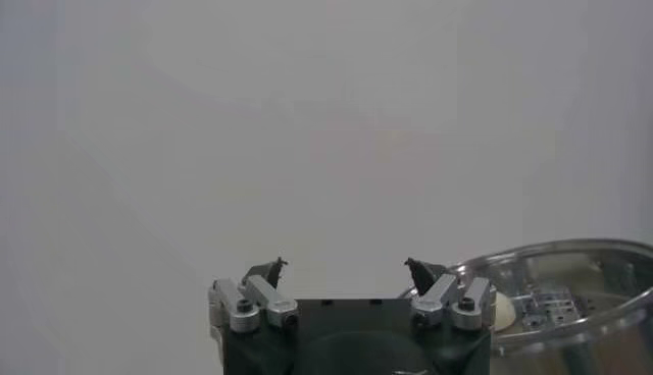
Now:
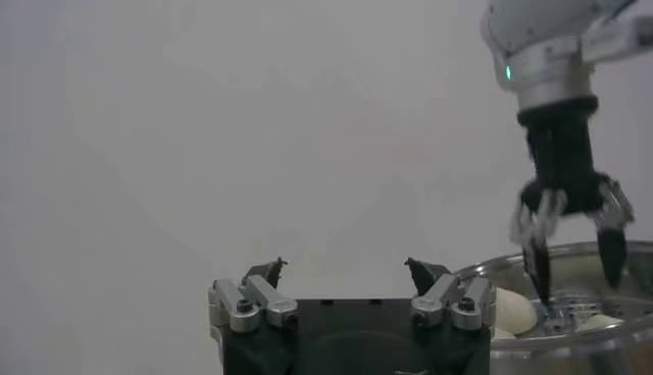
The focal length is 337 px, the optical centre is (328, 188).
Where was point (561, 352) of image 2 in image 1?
[535, 347]
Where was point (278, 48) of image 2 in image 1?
[261, 52]
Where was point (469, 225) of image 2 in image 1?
[451, 226]
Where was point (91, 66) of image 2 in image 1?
[69, 70]
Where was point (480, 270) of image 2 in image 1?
[462, 269]
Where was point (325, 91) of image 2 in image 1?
[309, 95]
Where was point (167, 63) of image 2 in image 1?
[149, 67]
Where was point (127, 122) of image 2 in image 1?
[108, 127]
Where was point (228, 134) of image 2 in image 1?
[212, 138]
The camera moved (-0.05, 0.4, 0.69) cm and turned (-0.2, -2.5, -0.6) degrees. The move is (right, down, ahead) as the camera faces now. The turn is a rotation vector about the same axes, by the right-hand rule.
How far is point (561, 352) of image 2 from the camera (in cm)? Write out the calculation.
Match in image 1: (535, 347)
Lens distortion: small
Corrected for the turn = (535, 347) rotated by (0.2, 2.5, 0.6) degrees = (554, 352)
Disparity in x = 554 - 561 = -7 px, too small to triangulate
Depth ≈ 25.7 cm
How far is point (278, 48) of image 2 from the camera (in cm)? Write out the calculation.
Match in image 1: (261, 52)
Lens distortion: small
Corrected for the turn = (261, 52) rotated by (0.2, 2.5, 0.6) degrees = (277, 51)
Disparity in y = 51 - 48 = 3 px, too small to triangulate
Depth ≈ 65.6 cm
